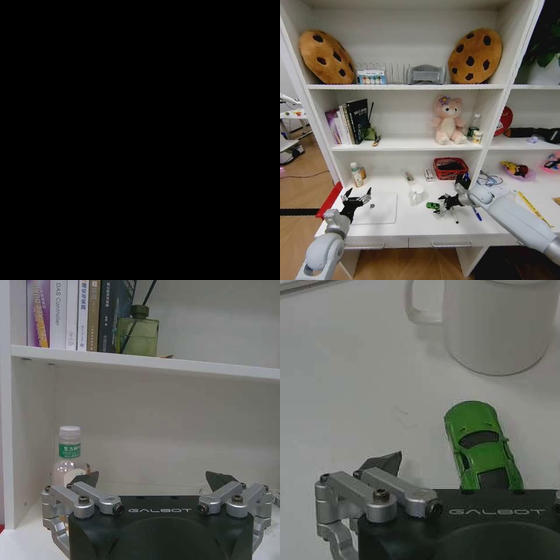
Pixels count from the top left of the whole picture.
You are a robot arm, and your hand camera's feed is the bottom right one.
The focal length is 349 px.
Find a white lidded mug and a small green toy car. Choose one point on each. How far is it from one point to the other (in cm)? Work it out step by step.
White lidded mug: pixel (498, 306), depth ≈ 23.6 cm
Small green toy car: pixel (483, 445), depth ≈ 22.3 cm
Difference in the image plane ≈ 9.2 cm
Depth difference = 23.6 − 22.3 = 1.3 cm
Straight-line distance = √(difference in the image plane² + depth difference²) = √(9.2² + 1.3²) = 9.3 cm
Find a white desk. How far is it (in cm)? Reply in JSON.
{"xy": [321, 394], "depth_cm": 27.2}
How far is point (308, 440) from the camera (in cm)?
24.7
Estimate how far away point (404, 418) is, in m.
0.261
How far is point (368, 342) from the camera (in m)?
0.307
